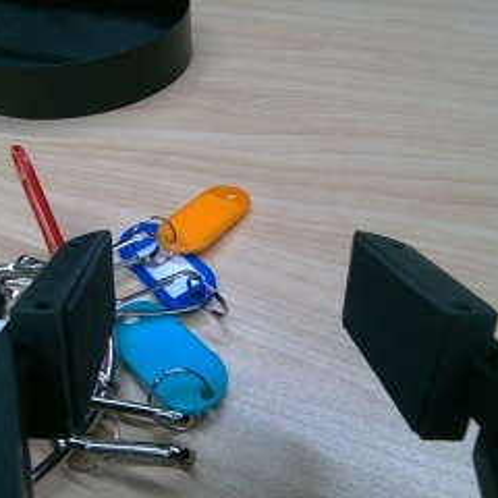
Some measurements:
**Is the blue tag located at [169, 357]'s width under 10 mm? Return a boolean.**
False

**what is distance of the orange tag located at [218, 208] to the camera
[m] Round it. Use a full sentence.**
The estimated depth of the orange tag located at [218, 208] from the camera is 0.18 m.

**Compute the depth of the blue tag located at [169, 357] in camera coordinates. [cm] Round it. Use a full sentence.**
Along the camera's viewing axis, the blue tag located at [169, 357] is 14 cm out.

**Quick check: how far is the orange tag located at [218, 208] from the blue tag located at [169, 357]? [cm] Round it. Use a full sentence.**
The straight-line distance between the orange tag located at [218, 208] and the blue tag located at [169, 357] is 7 cm.

